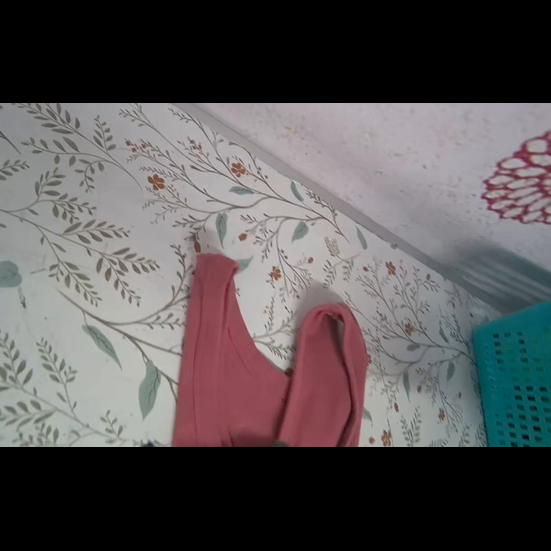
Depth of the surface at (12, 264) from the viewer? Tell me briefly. Somewhere near 17.7 centimetres.
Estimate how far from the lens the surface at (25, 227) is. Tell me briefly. 18.8 centimetres or so.
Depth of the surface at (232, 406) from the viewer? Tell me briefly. Looks like 24.7 centimetres.
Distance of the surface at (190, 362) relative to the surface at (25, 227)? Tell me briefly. About 15.6 centimetres, straight-line.
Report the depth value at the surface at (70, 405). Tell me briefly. 17.9 centimetres from the camera.
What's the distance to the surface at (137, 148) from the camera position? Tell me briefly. The depth is 25.5 centimetres.
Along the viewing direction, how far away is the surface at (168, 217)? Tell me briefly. I'd say 25.6 centimetres.
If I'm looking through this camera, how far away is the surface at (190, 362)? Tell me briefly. It's about 23.6 centimetres away.
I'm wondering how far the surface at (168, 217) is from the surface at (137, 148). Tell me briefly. About 6.4 centimetres, straight-line.
